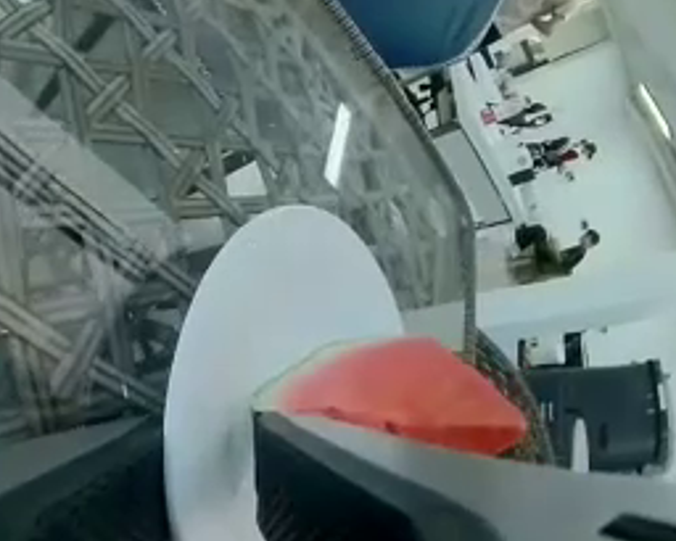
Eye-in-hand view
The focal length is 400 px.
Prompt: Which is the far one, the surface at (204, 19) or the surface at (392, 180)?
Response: The surface at (392, 180).

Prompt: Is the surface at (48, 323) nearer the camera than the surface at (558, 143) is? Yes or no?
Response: Yes.

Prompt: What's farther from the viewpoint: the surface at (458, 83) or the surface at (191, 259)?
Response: The surface at (458, 83).

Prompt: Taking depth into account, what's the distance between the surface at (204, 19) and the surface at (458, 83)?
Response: 1.560m.

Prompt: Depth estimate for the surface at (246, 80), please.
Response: 0.179m.

